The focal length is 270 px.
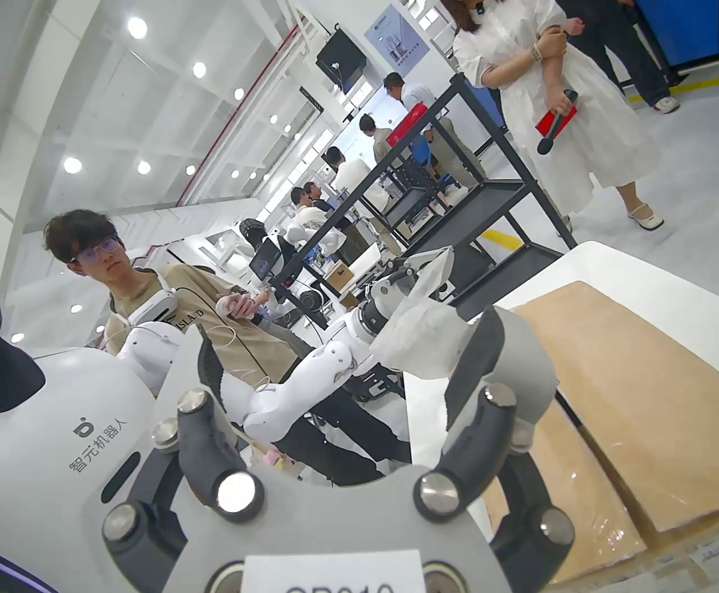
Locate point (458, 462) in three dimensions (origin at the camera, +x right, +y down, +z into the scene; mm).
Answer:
(25, 40, 64)

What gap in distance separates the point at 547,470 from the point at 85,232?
1.17m

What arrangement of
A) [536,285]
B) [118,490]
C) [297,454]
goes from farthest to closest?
[297,454]
[536,285]
[118,490]

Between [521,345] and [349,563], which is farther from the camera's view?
[521,345]

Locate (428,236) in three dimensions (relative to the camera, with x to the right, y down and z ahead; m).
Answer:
(0.290, -0.225, 1.050)

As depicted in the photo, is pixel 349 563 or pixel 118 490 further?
pixel 118 490

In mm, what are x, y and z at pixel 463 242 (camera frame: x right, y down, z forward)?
(329, -157, 806)

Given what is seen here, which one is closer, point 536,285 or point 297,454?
point 536,285

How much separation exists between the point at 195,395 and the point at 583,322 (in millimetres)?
411

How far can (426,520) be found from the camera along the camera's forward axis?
5.2 cm

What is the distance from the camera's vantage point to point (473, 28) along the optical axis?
1006 mm

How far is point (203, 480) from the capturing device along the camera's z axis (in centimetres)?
6.0

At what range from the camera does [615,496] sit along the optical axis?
0.631ft

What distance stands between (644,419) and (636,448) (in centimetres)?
3.0

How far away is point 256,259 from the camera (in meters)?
1.58

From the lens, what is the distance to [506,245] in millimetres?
1954

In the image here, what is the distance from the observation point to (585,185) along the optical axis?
1125mm

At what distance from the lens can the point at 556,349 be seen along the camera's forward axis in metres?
0.32

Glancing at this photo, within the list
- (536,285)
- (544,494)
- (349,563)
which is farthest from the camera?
(536,285)

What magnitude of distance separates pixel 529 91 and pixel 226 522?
1.43 metres

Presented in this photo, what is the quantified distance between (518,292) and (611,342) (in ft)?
1.50

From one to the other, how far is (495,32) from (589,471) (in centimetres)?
141.8

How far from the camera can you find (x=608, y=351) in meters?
0.28
